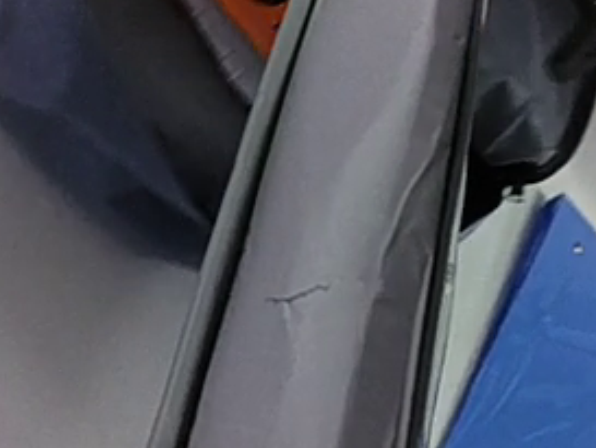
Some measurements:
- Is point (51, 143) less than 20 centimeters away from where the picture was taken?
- no
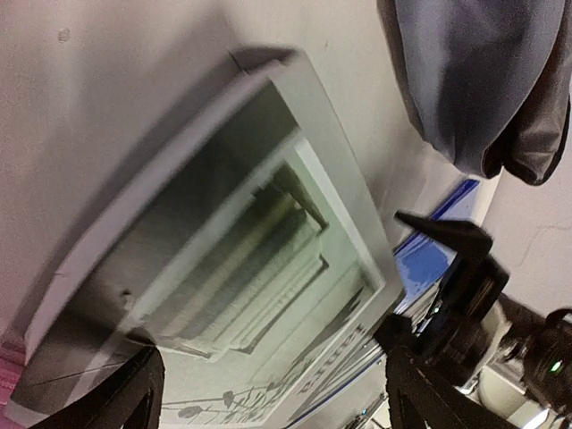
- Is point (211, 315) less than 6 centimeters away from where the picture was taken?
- no
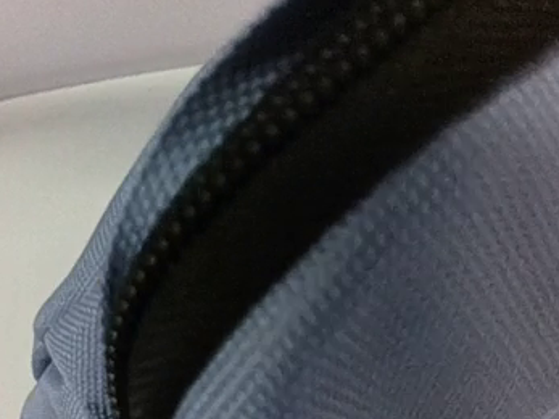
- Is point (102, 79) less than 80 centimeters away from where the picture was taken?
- yes
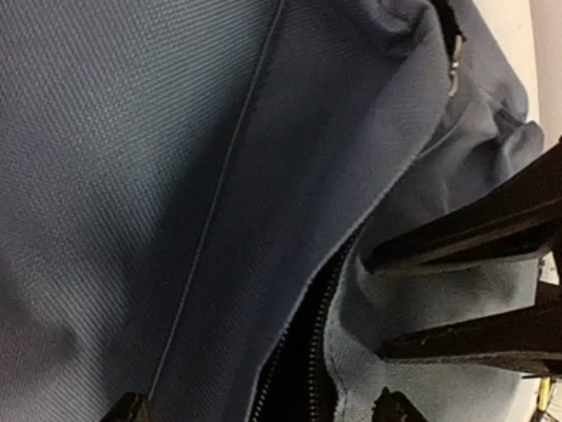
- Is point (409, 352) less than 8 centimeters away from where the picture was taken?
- no
